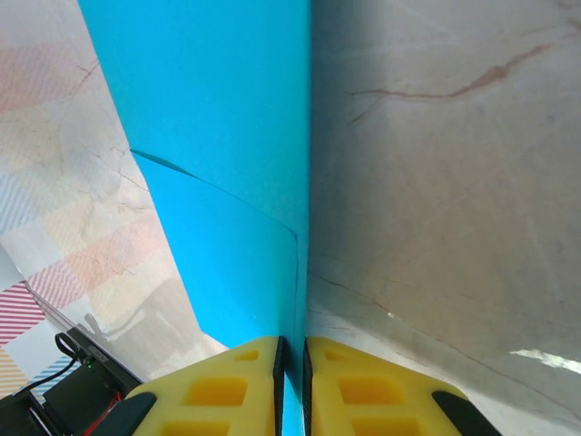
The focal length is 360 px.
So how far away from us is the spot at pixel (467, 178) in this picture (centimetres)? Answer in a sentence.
The distance between the lens and the spot at pixel (467, 178) is 6.1cm.
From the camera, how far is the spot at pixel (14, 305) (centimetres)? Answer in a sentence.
The spot at pixel (14, 305) has a depth from the camera of 61.8cm.
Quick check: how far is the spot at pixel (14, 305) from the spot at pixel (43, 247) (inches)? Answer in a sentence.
From the spot at pixel (14, 305) to the spot at pixel (43, 247) it is 15.4in.
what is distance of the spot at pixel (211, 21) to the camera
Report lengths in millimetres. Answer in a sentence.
The camera is separated from the spot at pixel (211, 21) by 77mm.
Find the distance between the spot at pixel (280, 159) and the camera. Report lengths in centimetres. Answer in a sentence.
In camera coordinates, the spot at pixel (280, 159) has a depth of 8.2cm.
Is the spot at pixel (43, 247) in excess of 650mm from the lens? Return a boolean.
False
